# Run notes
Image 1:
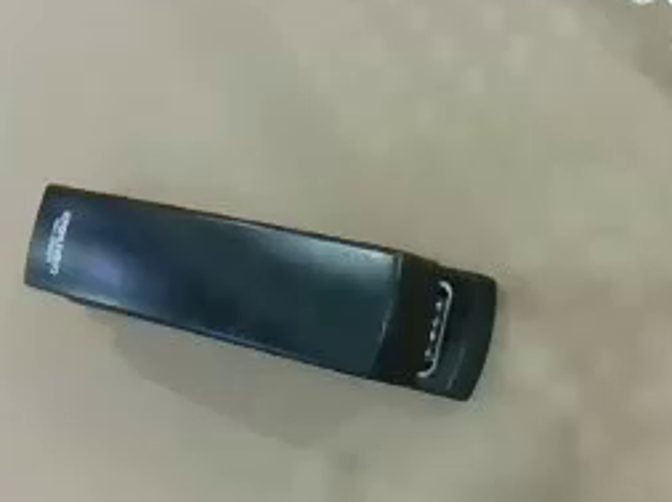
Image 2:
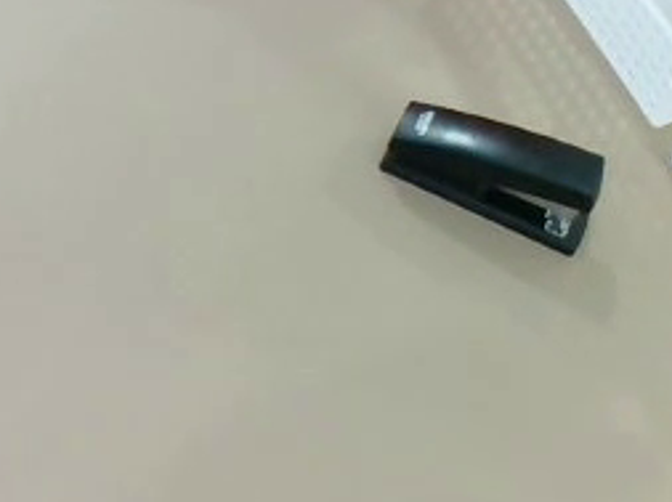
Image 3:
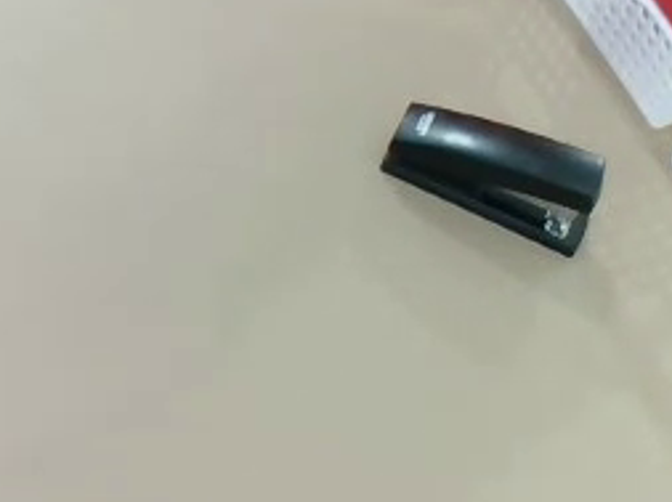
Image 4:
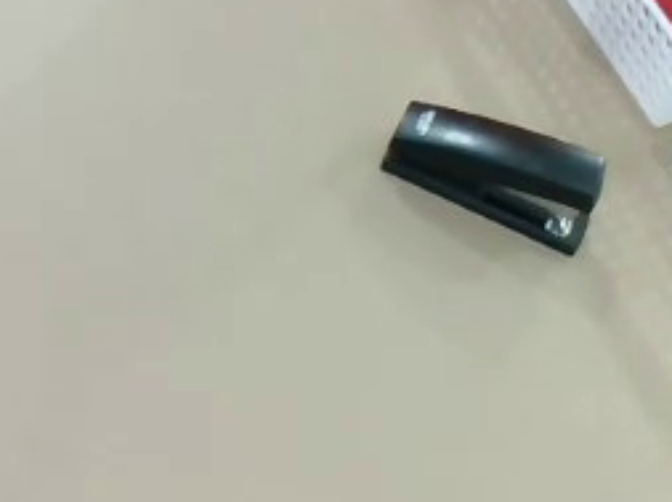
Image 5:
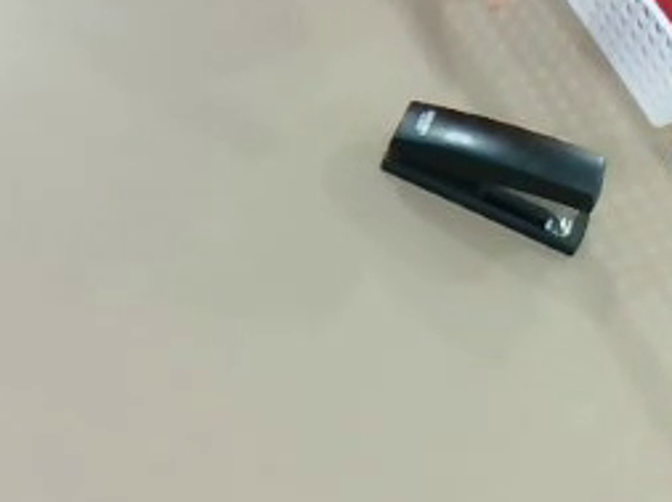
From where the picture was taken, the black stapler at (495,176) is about 50.0 centimeters away.
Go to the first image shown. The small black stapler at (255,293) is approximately 2.7 centimeters in width.
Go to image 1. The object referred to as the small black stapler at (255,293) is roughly 12.0 centimeters long.
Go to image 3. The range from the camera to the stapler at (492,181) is 50.3 centimeters.
